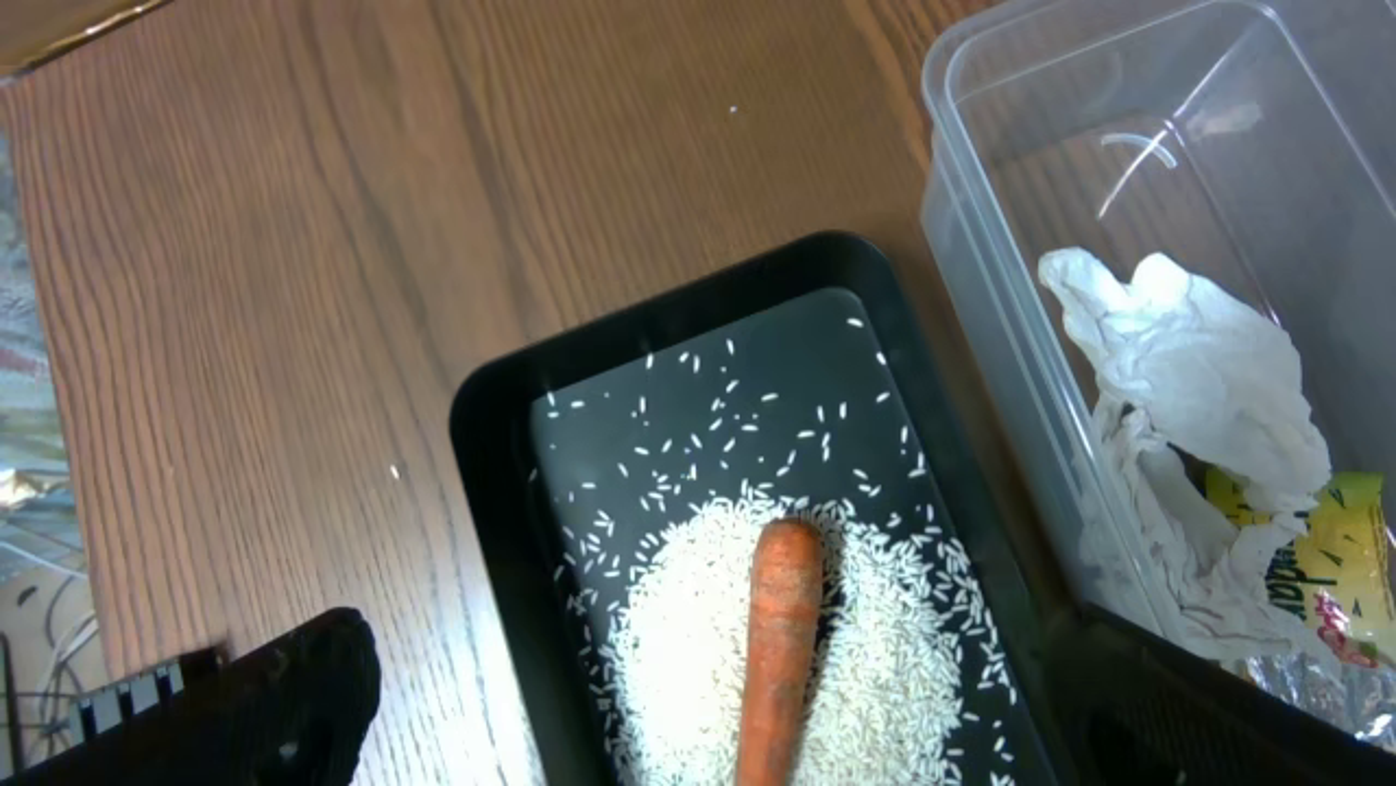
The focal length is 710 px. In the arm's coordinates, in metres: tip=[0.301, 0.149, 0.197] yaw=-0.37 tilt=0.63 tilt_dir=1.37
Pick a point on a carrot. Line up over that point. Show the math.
Carrot: at (788, 568)
Spot straight below the gripper: (758, 560)
Error right in the picture: about 0.011 m
Error up in the picture: about -0.003 m
Picture right, in the arm's axes = (cos(yaw), sin(yaw)) = (cos(-0.37), sin(-0.37)) = (0.932, -0.362)
Picture up, in the arm's axes = (-sin(yaw), cos(yaw)) = (0.362, 0.932)
Move = error right * picture right + error up * picture up = 0.011 * (0.932, -0.362) + (-0.003) * (0.362, 0.932) = (0.009, -0.007) m
New position = tip + move = (0.301, 0.149) + (0.009, -0.007) = (0.310, 0.142) m
Length of the move = sqrt(0.009^2 + (-0.007)^2) = 0.011 m
Lined up to begin with (within 0.02 m)? 0.011 < 0.02, so yes
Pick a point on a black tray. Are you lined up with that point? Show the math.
Black tray: at (777, 304)
Spot straight below the gripper: (758, 560)
Error right in the picture: about 0.008 m
Error up in the picture: about 0.107 m
Picture right, in the arm's axes = (cos(yaw), sin(yaw)) = (cos(-0.37), sin(-0.37)) = (0.932, -0.362)
Picture up, in the arm's axes = (-sin(yaw), cos(yaw)) = (0.362, 0.932)
Move = error right * picture right + error up * picture up = 0.008 * (0.932, -0.362) + 0.107 * (0.362, 0.932) = (0.046, 0.097) m
New position = tip + move = (0.301, 0.149) + (0.046, 0.097) = (0.347, 0.246) m
Length of the move = sqrt(0.046^2 + 0.097^2) = 0.107 m
Lined up (within 0.02 m)? 0.107 >= 0.02, so no
